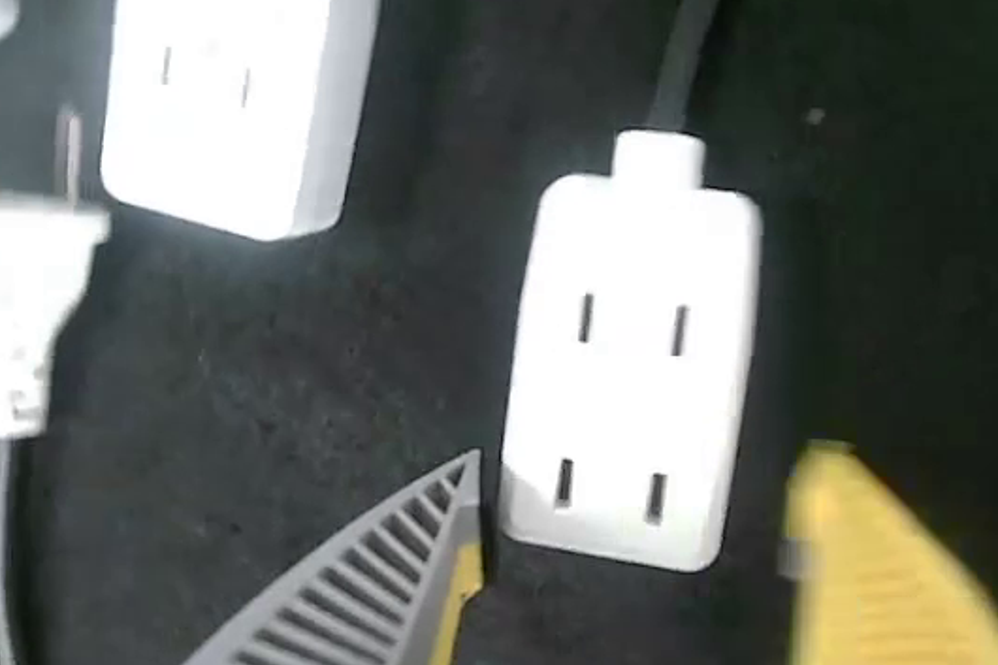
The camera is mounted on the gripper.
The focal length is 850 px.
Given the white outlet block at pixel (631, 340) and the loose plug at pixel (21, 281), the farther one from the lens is the loose plug.
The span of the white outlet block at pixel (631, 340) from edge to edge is 3.1 centimeters.
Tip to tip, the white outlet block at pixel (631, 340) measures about 5.8 centimeters.
